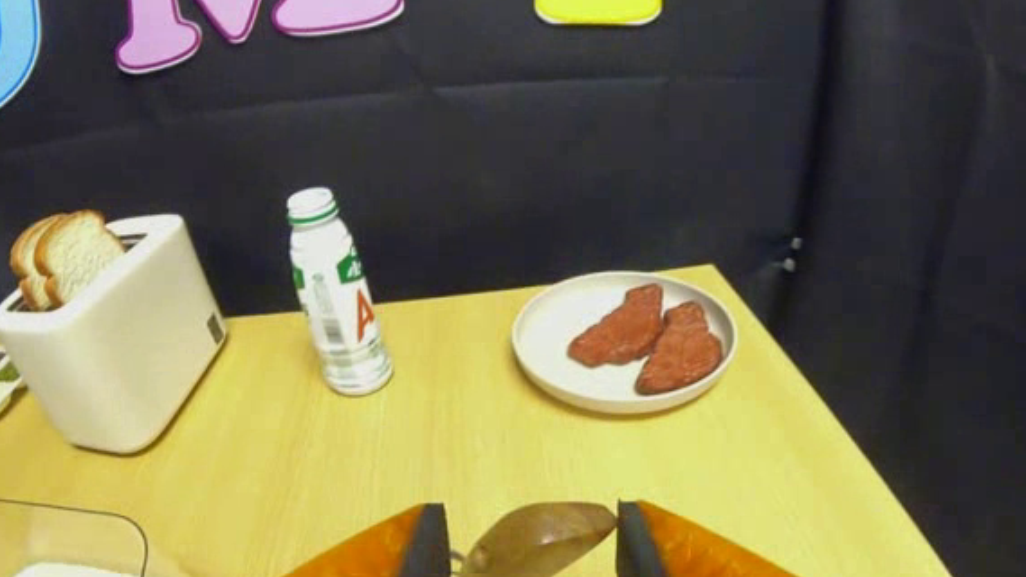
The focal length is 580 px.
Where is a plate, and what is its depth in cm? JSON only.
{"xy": [576, 302], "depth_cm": 60.2}
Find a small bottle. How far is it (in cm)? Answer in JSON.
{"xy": [329, 271], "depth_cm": 45.2}
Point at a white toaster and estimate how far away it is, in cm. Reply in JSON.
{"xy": [112, 352], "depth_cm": 39.2}
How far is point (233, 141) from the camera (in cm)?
63.6
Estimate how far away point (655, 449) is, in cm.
41.1
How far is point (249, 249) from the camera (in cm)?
70.1
